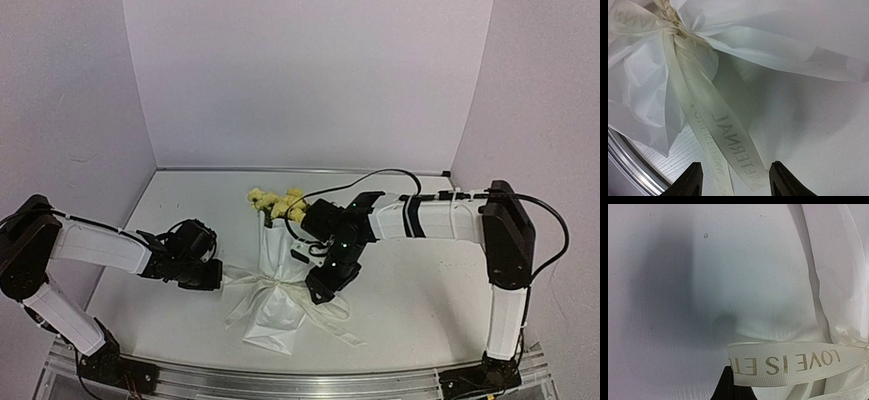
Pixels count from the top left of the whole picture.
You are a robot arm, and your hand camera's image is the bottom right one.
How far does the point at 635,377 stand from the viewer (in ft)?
0.291

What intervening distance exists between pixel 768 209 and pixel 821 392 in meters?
0.218

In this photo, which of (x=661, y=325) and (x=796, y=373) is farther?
(x=661, y=325)

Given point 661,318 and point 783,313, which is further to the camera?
point 783,313

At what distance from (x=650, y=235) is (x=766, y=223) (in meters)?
0.112

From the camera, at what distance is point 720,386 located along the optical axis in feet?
0.216

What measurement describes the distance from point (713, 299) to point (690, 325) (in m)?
0.027

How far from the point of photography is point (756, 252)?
0.393 ft

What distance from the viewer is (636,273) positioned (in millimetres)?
94

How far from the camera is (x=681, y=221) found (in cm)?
10.4

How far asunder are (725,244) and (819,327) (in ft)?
0.423

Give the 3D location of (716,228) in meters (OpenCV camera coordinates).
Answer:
(-0.019, -0.066, 0.112)

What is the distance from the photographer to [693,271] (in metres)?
0.106

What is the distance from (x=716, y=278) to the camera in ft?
0.363

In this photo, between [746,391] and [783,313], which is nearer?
[746,391]

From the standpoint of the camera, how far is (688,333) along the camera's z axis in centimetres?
10.4

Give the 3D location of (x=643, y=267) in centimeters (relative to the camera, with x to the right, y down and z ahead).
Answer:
(-7.9, -2.9, 9.6)
